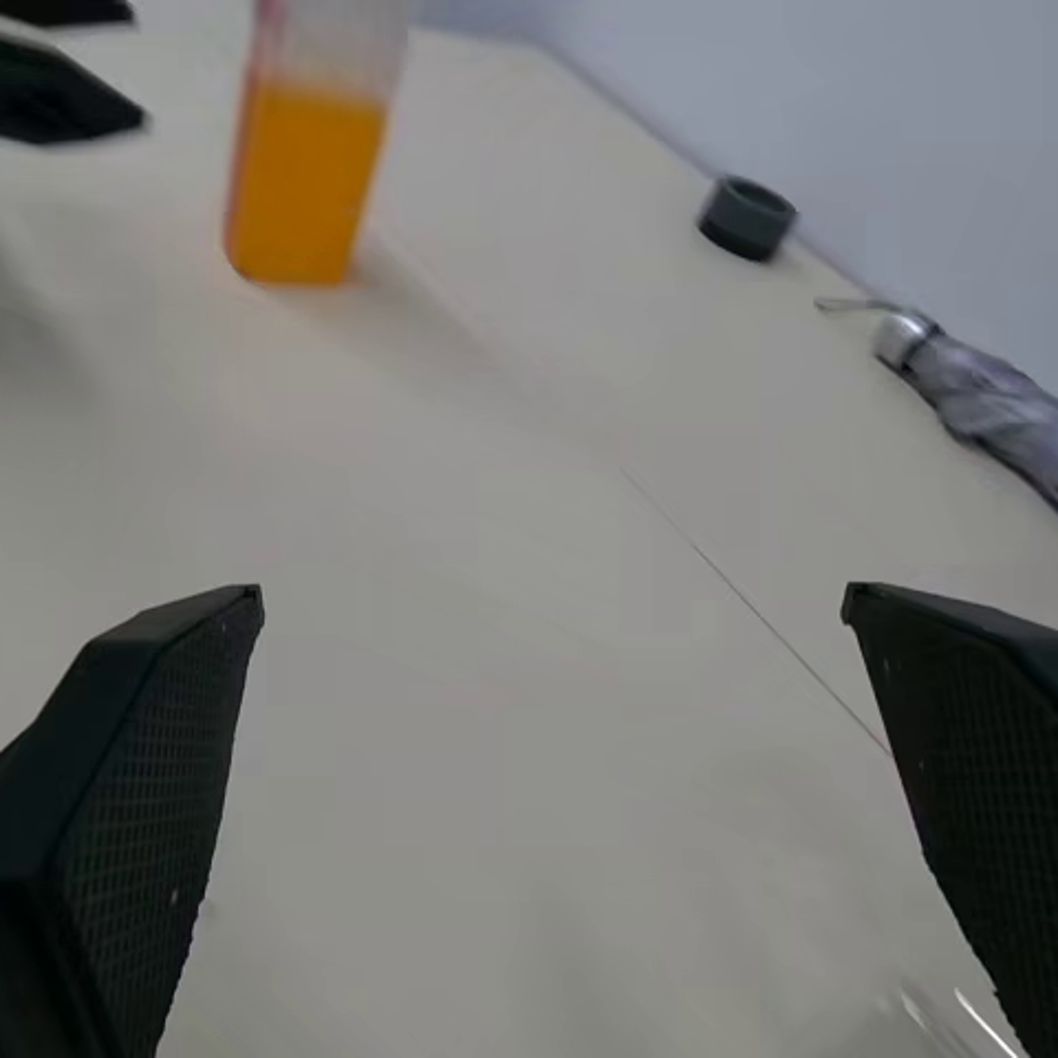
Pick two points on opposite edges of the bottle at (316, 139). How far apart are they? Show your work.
Real span ≈ 6.2 cm
Endpoints: (238, 128), (382, 149)
Apparent span = √((382 - 238)² + (149 - 128)²) = 146 px
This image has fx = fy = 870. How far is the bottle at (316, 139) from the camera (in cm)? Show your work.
Depth = focal length · real span / apparent span = 870 · 6.2 / 146 = 36.9 cm
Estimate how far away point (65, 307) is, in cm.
33.5
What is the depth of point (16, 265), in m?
0.344
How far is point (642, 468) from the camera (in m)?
0.387
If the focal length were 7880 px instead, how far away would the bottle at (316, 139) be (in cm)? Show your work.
Depth = focal length · real span / apparent span = 7880 · 6.2 / 146 = 334.6 cm
